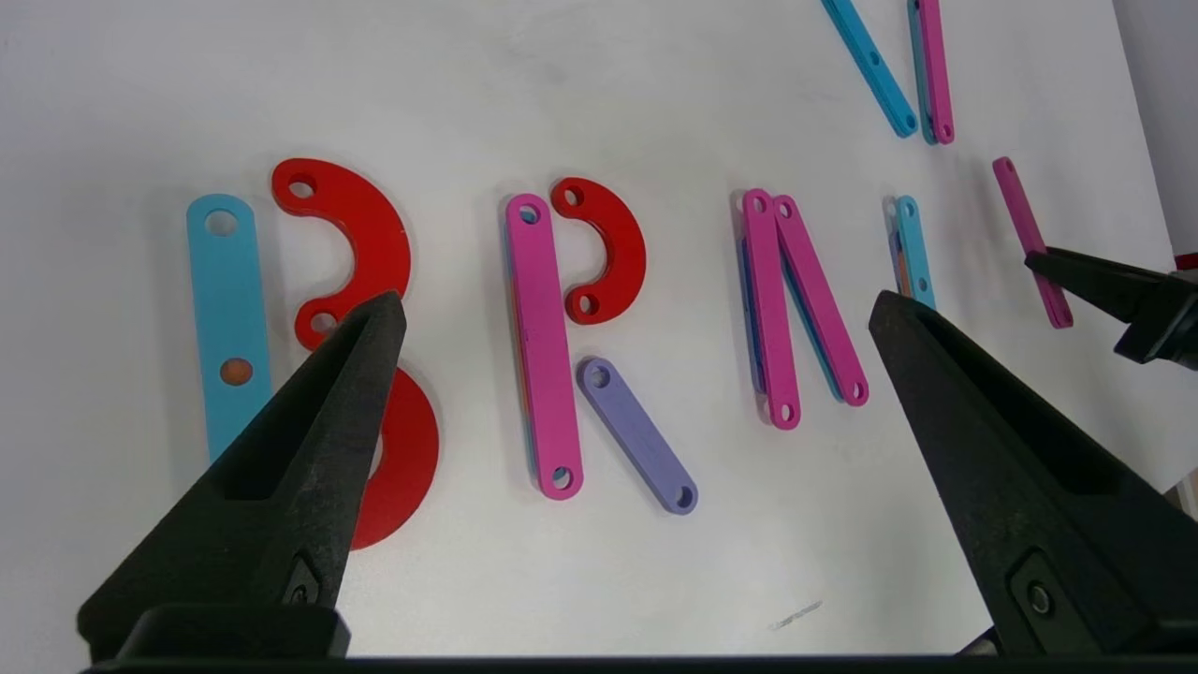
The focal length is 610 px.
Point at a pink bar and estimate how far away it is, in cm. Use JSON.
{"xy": [530, 235], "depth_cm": 26.1}
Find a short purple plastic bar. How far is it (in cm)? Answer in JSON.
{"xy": [601, 382], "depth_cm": 27.8}
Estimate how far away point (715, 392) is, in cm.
31.3
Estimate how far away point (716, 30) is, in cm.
34.9
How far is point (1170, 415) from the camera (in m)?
0.573
